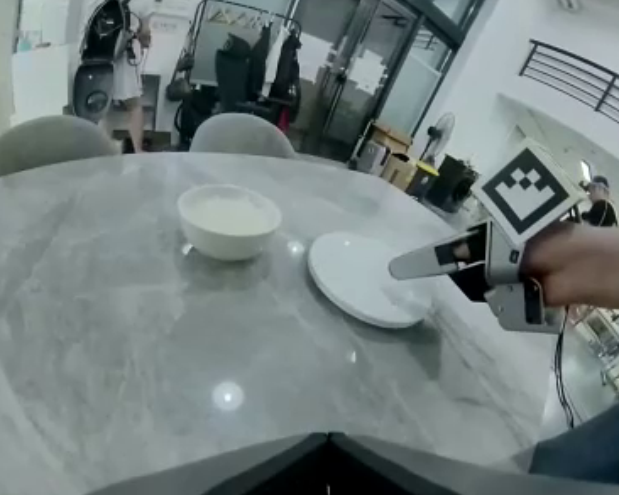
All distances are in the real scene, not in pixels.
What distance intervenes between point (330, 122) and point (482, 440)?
3.898m

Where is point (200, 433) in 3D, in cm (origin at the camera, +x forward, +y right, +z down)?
(12.0, -6.8, 10.8)

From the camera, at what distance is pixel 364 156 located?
3.497 m

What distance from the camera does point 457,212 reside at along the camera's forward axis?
13.608 ft

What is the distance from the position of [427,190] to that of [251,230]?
4.037m

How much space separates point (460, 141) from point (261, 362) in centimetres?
505.0

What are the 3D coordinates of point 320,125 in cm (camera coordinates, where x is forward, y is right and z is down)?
(353.1, 13.9, -170.3)

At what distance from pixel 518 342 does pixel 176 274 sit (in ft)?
1.574

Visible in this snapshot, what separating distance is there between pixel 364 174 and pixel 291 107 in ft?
8.094

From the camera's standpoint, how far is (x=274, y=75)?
7.920 ft

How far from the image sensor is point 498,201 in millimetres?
180

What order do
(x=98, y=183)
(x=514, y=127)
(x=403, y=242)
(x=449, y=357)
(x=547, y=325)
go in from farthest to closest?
(x=514, y=127) > (x=403, y=242) > (x=98, y=183) > (x=449, y=357) > (x=547, y=325)

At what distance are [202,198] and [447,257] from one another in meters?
0.254

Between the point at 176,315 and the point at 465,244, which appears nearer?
the point at 176,315

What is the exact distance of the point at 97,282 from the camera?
0.184 metres

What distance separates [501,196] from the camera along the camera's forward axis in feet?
0.585

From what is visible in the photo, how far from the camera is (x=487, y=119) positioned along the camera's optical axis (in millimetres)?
3900

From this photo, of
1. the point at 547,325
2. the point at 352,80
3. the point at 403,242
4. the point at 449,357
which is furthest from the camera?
the point at 352,80

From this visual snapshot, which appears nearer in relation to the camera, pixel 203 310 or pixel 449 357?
pixel 203 310

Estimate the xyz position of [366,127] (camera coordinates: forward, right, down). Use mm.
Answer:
(3602, 783, -1749)

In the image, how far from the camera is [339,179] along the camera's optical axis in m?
0.606

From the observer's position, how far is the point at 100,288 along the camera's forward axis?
18.2cm
